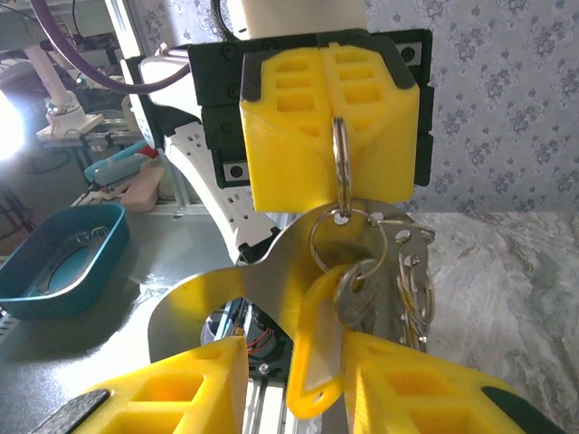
From the end effector fingertips to the small key at (355, 300) it is two centimetres.
